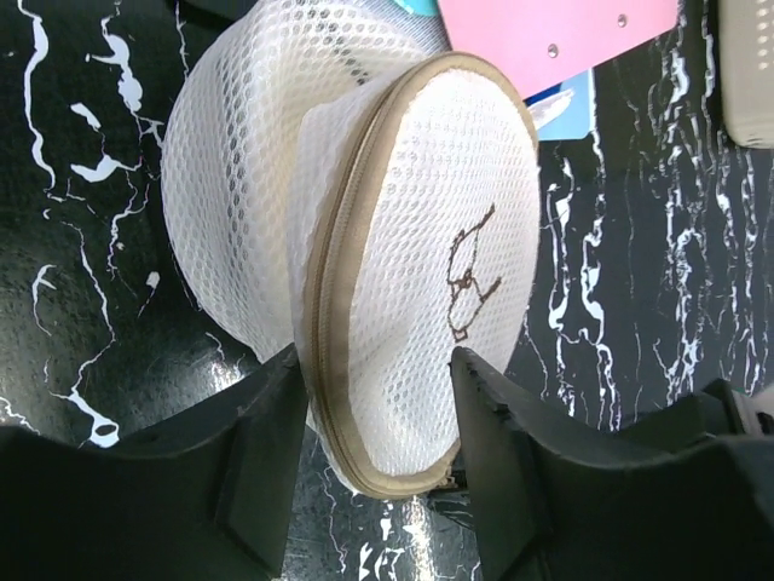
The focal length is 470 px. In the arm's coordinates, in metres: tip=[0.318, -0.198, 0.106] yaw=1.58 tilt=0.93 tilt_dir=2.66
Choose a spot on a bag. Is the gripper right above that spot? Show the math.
Bag: pixel (351, 188)
Where the gripper would land: (379, 355)
Error right in the image ≈ -0.017 m
Error up in the image ≈ 0.050 m
Image right, in the arm's axes = (cos(yaw), sin(yaw)) = (cos(1.58), sin(1.58)) = (-0.009, 1.000)
Image up, in the arm's axes = (-sin(yaw), cos(yaw)) = (-1.000, -0.009)
Move = error right · image right + error up · image up = -0.017 · (-0.009, 1.000) + 0.050 · (-1.000, -0.009) = (-0.050, -0.017) m
Target = tip + move = (0.318, -0.198) + (-0.050, -0.017) = (0.268, -0.215) m
Length of the move = √((-0.050)² + (-0.017)²) = 0.053 m
Lined up (within 0.02 m)? 0.053 ≥ 0.02, so no
